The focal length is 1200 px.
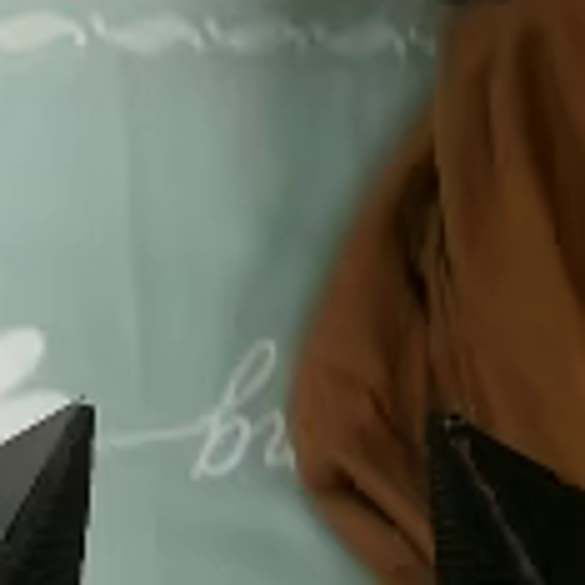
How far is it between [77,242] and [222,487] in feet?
0.258

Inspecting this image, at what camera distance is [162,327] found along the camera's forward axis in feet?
1.077

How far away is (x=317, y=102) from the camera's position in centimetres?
35.7

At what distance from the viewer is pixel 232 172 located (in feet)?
1.122

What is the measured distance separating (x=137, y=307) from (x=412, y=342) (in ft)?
0.265

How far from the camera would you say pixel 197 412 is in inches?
13.06

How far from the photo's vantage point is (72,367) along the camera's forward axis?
0.315 metres

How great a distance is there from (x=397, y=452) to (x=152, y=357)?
7.7cm

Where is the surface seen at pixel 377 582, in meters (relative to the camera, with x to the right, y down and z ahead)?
(0.025, 0.085, 0.354)

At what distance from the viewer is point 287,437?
1.130 feet

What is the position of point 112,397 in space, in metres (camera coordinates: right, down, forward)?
(-0.048, 0.028, 0.320)

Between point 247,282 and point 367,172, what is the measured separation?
0.053 meters

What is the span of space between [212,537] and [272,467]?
0.026 metres

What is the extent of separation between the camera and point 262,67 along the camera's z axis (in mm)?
349

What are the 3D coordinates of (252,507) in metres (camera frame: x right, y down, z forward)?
(-0.011, 0.060, 0.338)

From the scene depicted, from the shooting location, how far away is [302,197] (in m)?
0.352

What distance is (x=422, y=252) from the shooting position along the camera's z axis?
0.347 metres

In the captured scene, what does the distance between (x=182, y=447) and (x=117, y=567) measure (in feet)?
0.118
